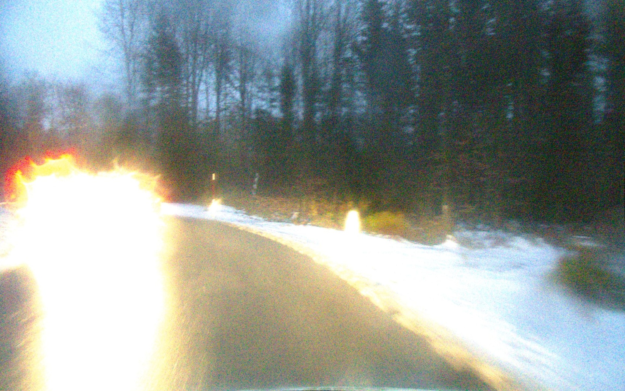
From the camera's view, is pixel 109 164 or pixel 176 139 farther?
pixel 109 164

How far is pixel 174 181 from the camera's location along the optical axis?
142 feet

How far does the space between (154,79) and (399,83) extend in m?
23.6

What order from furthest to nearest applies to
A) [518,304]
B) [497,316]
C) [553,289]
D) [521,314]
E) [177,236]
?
[177,236]
[553,289]
[518,304]
[521,314]
[497,316]

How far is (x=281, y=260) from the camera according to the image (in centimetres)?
1175

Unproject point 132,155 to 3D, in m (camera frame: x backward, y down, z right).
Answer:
(-54.40, -3.63, -19.18)

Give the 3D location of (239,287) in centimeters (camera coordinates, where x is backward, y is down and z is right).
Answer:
(-858, 147, -127)

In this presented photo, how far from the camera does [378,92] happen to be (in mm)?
28024

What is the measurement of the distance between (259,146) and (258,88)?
21.4 ft

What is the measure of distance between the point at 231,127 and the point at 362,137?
31.4m

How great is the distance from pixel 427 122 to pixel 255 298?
24.0m

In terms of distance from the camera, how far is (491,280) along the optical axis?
11284 mm

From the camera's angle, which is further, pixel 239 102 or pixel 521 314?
pixel 239 102

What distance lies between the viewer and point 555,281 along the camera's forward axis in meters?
10.5

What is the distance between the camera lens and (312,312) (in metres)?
6.82

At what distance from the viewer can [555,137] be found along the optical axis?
35434 millimetres

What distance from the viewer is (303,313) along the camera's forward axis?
22.6ft

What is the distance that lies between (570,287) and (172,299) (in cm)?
734

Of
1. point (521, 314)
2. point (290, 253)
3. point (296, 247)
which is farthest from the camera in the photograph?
point (296, 247)

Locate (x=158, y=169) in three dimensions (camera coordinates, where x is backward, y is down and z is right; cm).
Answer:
(-4443, -180, -1347)

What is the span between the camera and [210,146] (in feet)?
174

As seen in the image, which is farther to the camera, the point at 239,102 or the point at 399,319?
the point at 239,102

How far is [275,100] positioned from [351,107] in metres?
12.2
